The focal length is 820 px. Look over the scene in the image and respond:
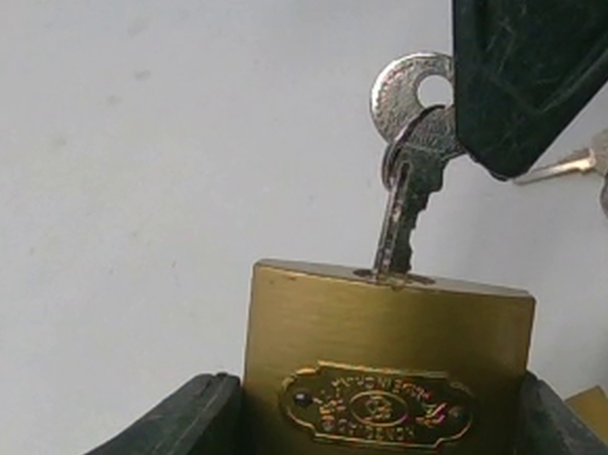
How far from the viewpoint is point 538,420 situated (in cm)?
12.2

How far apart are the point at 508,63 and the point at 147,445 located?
78 mm

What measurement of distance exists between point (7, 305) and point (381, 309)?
0.793ft

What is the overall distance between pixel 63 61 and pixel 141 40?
42mm

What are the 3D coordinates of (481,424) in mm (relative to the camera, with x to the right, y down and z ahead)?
(31, 35, 139)

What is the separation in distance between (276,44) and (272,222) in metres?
0.090

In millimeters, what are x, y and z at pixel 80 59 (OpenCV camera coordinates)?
(-103, -78, 405)

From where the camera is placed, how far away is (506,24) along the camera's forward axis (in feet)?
0.409

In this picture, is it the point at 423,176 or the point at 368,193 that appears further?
the point at 368,193

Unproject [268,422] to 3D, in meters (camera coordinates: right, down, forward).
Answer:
(-0.006, 0.035, 0.145)

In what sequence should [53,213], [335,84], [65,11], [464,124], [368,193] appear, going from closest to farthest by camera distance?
[464,124]
[368,193]
[335,84]
[53,213]
[65,11]

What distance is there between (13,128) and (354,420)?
32.4cm

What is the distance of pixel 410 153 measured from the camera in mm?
143

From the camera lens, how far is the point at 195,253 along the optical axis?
1.044 ft

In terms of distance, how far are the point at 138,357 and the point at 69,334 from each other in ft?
0.114

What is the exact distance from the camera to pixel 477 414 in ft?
0.458

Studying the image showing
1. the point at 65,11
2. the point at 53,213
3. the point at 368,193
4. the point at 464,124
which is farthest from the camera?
the point at 65,11

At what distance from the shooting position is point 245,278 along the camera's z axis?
0.995ft

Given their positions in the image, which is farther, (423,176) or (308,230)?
(308,230)

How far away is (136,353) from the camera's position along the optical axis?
0.305 metres

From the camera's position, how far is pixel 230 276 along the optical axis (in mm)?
306

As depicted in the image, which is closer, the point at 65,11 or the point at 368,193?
the point at 368,193

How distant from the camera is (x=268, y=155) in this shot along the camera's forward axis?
1.083 feet
